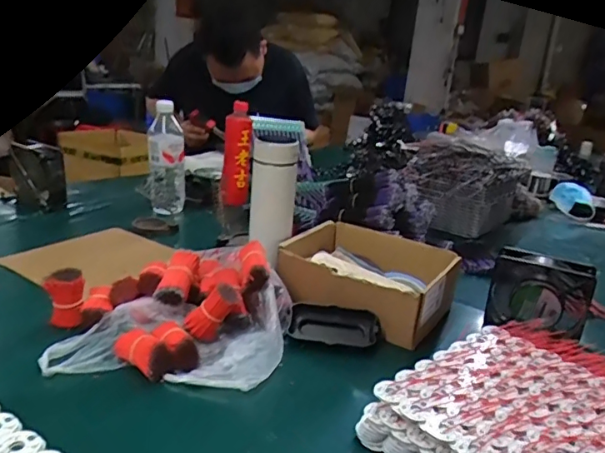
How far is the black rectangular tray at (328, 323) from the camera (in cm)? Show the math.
Opposite edges: (291, 319), (379, 332)
True size ≈ 11.6 cm
Size in the image = √((379 - 291)² + (332 - 319)²) = 89 px
Focal length ≈ 540 px
Depth = focal length × true size / size in the image = 540 × 11.6 / 89 = 70.4 cm
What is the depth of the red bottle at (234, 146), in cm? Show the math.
Opposite edges: (240, 100), (233, 206)
True size ≈ 23.3 cm
Size in the image = √((240 - 233)² + (206 - 100)²) = 106 px
Depth = focal length × true size / size in the image = 540 × 23.3 / 106 = 118.7 cm
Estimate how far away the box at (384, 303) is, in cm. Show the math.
Opposite edges: (277, 255), (451, 305)
True size ≈ 26.8 cm
Size in the image = √((451 - 277)² + (305 - 255)²) = 181 px
Depth = focal length × true size / size in the image = 540 × 26.8 / 181 = 80.0 cm
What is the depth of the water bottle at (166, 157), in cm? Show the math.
Opposite edges: (164, 99), (167, 215)
True size ≈ 22.9 cm
Size in the image = √((167 - 164)² + (215 - 99)²) = 116 px
Depth = focal length × true size / size in the image = 540 × 22.9 / 116 = 106.6 cm
